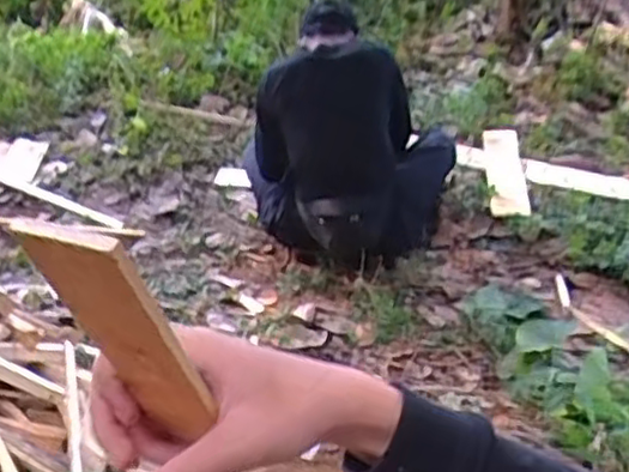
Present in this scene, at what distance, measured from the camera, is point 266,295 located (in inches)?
93.97

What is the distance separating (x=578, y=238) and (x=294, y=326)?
1.064m

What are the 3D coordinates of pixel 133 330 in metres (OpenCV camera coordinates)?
(-0.076, 0.040, 0.333)

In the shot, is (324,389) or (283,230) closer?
(324,389)

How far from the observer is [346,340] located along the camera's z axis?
6.801 feet

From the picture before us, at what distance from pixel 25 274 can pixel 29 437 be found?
1.169m

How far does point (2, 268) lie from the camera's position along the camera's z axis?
8.036 ft

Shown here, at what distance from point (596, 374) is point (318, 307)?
0.805 meters

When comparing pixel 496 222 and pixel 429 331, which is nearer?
pixel 429 331

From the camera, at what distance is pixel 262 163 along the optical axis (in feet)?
8.525

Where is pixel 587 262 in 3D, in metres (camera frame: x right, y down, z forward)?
(0.825, 0.082, 2.437)

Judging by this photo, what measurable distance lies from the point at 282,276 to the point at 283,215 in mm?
230

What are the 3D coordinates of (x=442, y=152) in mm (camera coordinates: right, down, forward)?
(470, -306, 2937)

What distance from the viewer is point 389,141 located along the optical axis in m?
2.492

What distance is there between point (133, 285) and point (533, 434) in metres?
1.366

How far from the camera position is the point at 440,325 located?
86.08 inches

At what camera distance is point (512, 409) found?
1.708 m

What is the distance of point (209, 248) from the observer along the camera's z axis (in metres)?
2.654

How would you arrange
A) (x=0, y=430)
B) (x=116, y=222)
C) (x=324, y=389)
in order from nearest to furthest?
(x=324, y=389) < (x=0, y=430) < (x=116, y=222)

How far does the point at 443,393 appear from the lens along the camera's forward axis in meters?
1.838

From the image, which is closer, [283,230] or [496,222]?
[283,230]

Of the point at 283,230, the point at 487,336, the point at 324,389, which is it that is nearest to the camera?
the point at 324,389

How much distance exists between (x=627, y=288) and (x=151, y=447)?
83.48 inches
